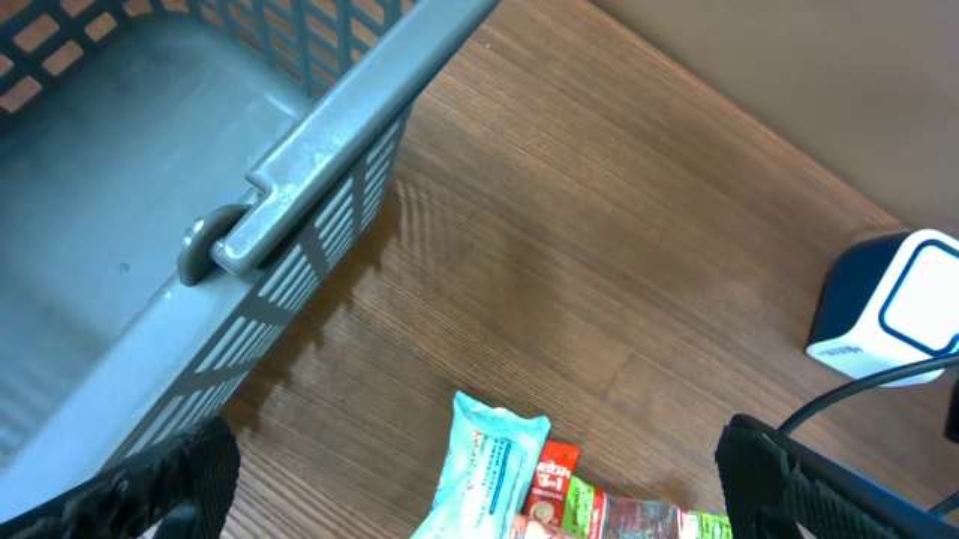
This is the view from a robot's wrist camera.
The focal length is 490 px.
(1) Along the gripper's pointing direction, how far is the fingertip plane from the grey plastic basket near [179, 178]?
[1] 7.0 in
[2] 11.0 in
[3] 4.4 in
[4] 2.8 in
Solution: [2] 11.0 in
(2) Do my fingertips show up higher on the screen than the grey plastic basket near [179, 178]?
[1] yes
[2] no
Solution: [2] no
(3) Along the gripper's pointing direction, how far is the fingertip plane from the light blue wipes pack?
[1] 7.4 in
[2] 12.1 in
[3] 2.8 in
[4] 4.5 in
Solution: [1] 7.4 in
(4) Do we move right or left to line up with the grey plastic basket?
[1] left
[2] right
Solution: [1] left
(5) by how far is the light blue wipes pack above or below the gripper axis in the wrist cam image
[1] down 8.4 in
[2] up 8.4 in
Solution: [1] down 8.4 in
